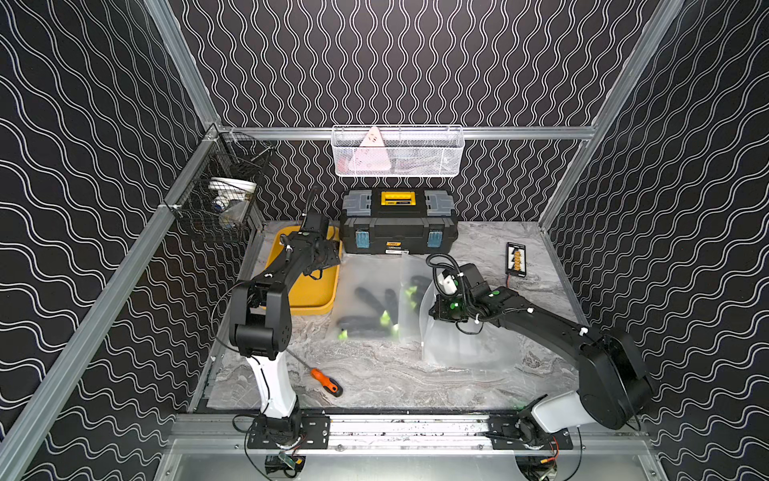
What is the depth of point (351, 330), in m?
0.906
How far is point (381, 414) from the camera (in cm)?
79.8
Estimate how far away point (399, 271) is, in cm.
104.4
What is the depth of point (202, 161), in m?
0.834
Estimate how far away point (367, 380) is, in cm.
84.5
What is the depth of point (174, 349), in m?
0.766
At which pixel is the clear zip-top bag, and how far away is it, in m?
(365, 307), 0.975 m
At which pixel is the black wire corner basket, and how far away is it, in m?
(218, 192), 0.903 m
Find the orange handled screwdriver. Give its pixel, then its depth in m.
(329, 384), 0.808 m
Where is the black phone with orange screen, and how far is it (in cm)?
(515, 253), 110.9 cm
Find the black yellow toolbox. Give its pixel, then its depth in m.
(388, 222), 0.999 m
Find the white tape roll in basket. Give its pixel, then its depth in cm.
(226, 189), 80.8 cm
